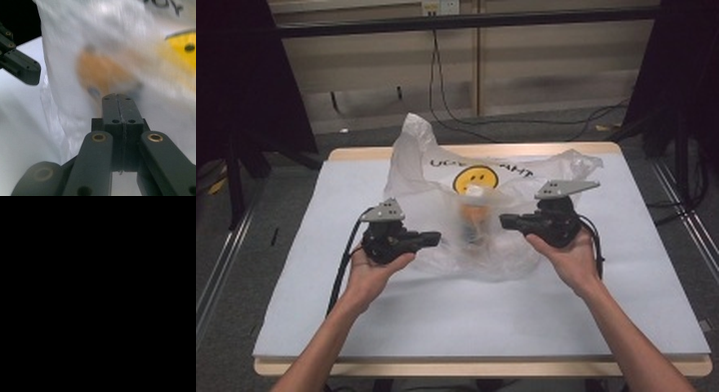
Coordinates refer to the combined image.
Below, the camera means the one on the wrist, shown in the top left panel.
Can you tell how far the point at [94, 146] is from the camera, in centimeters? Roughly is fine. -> ~6 centimeters
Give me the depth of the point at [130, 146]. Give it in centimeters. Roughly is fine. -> ~8 centimeters
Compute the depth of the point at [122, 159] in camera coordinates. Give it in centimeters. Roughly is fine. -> ~8 centimeters
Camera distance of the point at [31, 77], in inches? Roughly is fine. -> ~8 inches
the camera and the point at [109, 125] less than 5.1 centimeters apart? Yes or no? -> no
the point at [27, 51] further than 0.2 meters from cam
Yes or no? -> yes
